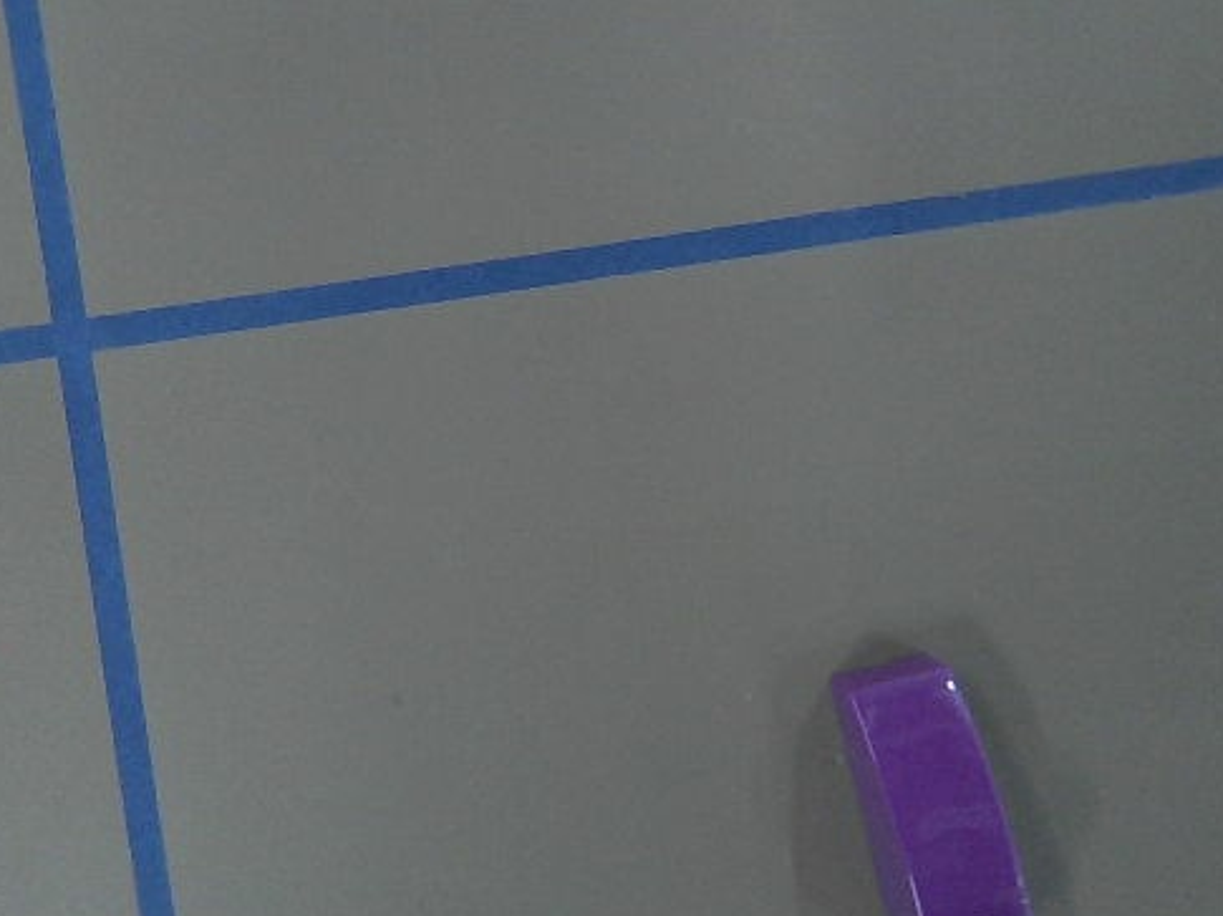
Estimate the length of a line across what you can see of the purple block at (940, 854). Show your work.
Real span ≈ 4.0 cm
Edge pixels: (878, 874), (1010, 832)
Span in pixels = √((1010 - 878)² + (874 - 832)²) = 139 px
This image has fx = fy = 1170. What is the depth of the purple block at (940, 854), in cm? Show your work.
Distance from the camera = focal length · real span / span in pixels = 1170 · 4.0 / 139 = 33.7 cm
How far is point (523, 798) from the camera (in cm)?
35.4
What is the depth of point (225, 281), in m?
0.35
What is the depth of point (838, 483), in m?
0.36
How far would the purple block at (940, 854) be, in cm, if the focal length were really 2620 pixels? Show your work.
Distance from the camera = focal length · real span / span in pixels = 2620 · 4.0 / 139 = 75.4 cm
